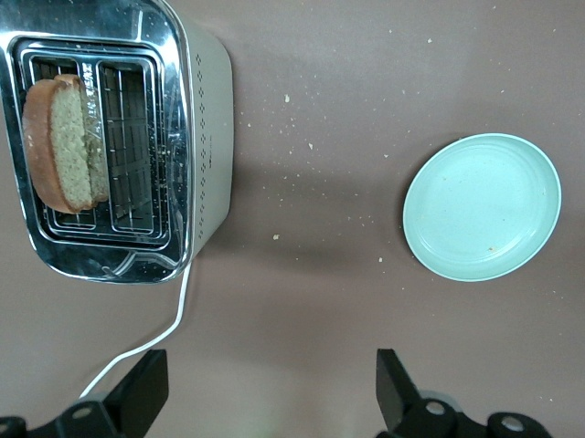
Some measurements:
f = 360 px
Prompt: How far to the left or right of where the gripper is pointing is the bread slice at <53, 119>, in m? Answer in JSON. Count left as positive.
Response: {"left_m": 0.158}

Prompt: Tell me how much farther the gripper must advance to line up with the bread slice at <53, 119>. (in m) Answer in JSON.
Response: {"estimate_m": 0.091}

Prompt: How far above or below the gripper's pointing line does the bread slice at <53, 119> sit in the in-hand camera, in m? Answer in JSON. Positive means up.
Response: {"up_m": 0.127}

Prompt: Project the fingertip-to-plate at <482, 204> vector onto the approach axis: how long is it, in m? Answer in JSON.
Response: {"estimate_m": 0.310}

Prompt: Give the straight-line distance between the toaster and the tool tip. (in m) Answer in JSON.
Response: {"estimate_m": 0.225}

